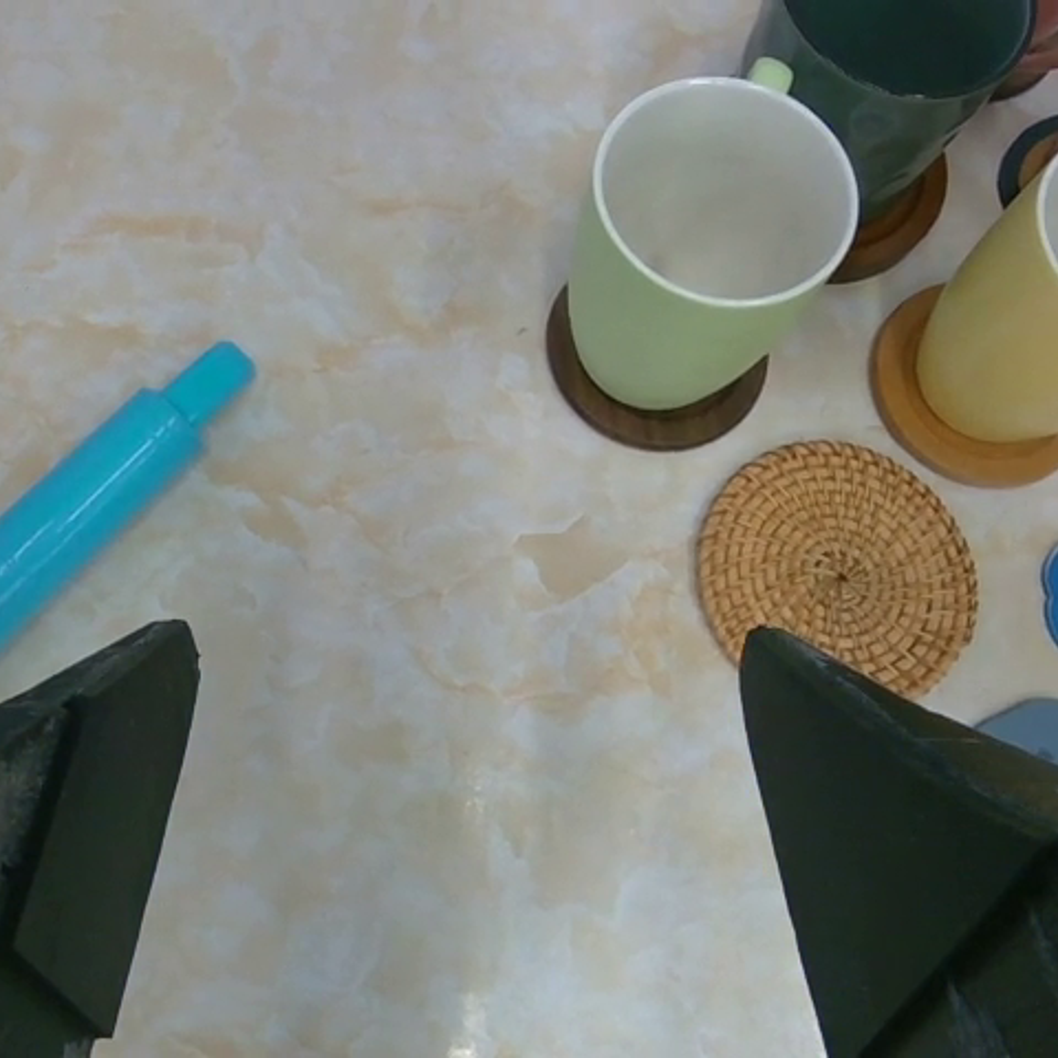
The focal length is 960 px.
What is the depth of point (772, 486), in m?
0.370
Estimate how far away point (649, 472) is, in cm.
37.5
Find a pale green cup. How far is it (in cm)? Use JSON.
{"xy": [721, 214], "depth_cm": 33.3}
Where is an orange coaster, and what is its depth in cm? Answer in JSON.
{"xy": [986, 463], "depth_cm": 37.4}
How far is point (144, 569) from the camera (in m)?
0.357
